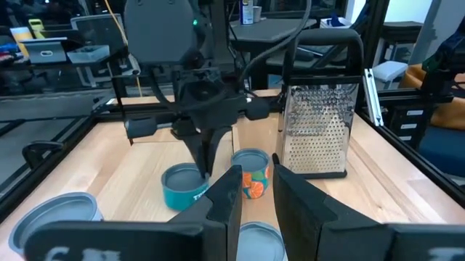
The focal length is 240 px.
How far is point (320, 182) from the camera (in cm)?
41.5
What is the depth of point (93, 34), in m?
2.267
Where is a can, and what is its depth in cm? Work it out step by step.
Pixel: (251, 158)
Opposite edges: (249, 148), (251, 198)
Apparent span = sqrt((251 - 249)^2 + (198 - 148)^2) = 50 px
Physical span ≈ 8.3 cm
Distance = focal length * physical span / apparent span = 240 * 8.3 / 50 = 39.8 cm
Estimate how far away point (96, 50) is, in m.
1.813
